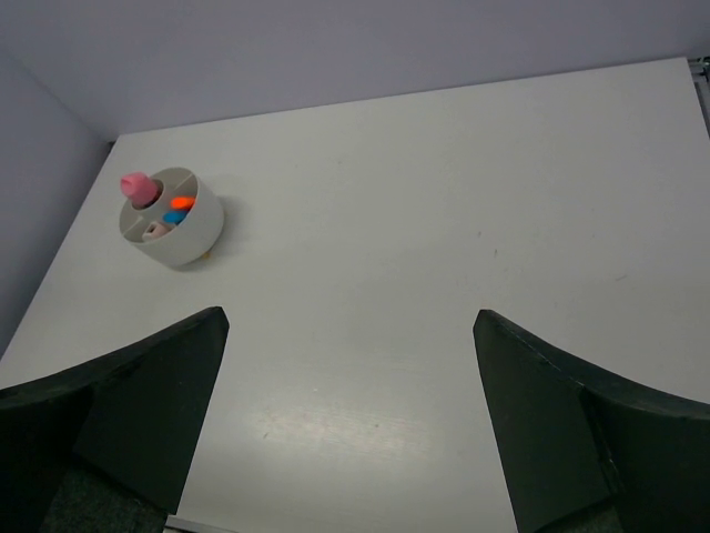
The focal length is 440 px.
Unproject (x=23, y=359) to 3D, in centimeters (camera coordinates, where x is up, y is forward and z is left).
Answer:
(-16.3, 73.5, 58.2)

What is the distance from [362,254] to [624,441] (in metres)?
0.574

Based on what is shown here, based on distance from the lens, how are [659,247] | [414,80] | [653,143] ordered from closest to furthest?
[659,247], [653,143], [414,80]

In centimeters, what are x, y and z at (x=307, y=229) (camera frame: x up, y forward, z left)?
(5.4, 68.7, 9.0)

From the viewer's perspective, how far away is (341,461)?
0.508 metres

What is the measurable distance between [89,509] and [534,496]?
0.091 meters

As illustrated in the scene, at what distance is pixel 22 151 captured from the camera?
0.843m

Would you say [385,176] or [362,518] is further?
[385,176]

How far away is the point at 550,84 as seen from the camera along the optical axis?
682 millimetres

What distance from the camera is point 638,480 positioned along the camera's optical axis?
61 millimetres

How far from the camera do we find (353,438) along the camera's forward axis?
1.694 ft

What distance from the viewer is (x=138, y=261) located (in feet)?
2.513

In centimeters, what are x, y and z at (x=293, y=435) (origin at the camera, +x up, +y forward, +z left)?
(-21.4, 53.8, 8.9)

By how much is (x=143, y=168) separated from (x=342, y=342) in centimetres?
60.7

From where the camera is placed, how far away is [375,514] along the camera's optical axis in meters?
0.471

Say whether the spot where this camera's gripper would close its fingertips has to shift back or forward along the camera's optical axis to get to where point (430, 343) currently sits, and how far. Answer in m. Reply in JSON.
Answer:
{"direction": "forward", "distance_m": 0.394}

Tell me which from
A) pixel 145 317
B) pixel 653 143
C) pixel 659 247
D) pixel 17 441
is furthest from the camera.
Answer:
pixel 145 317

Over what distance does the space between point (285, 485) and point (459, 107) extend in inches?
24.08

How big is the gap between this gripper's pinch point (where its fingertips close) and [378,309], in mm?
440

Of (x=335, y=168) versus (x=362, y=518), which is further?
(x=335, y=168)

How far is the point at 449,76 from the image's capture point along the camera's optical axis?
73.0 centimetres

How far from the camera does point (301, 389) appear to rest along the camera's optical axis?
56.5 centimetres

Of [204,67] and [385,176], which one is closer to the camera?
[385,176]

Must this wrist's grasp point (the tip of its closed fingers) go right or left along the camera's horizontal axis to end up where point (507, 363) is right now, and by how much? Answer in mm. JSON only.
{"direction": "right", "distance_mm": 44}

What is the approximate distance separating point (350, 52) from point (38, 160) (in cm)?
66.9

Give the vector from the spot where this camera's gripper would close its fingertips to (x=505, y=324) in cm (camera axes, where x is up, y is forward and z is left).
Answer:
(0.1, -2.4, -4.6)

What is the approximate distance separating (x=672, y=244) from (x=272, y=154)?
630mm
